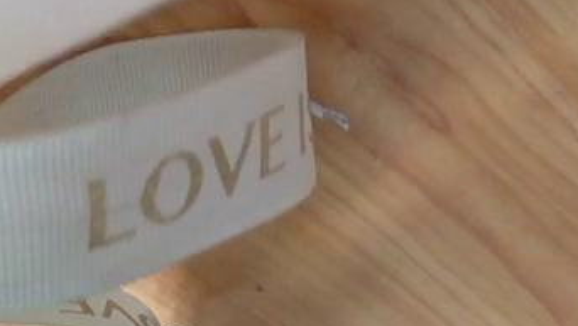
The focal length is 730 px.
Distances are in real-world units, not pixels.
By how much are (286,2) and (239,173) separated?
45 millimetres

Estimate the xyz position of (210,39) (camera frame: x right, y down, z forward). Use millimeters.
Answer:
(-14, -21, 128)

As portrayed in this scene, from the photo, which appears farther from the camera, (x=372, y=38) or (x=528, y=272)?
(x=528, y=272)

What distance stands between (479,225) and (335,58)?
0.151ft

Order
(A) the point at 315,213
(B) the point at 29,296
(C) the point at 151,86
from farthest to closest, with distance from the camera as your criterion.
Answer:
1. (A) the point at 315,213
2. (C) the point at 151,86
3. (B) the point at 29,296

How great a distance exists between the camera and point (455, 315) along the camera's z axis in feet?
0.525

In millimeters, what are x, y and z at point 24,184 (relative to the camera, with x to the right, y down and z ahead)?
(-28, 2, 74)

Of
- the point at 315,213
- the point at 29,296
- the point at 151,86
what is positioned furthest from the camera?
the point at 315,213

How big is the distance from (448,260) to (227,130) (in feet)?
0.254

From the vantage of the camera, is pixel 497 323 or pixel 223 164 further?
pixel 497 323

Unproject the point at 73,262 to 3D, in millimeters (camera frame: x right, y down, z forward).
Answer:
(-25, 11, 80)

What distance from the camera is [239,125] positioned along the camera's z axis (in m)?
0.095

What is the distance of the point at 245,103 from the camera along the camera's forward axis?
96 mm

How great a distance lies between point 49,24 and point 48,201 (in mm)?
64

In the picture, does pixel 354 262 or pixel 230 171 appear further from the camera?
pixel 354 262

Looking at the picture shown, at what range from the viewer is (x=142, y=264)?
8.8 centimetres

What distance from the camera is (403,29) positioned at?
0.135 metres

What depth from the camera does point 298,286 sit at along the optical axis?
155 mm

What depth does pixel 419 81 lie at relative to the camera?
139mm

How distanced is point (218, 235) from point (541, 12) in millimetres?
74

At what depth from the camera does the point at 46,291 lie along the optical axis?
3.11 inches

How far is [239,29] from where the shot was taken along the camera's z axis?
13.2 centimetres

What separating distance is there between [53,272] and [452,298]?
0.101 metres
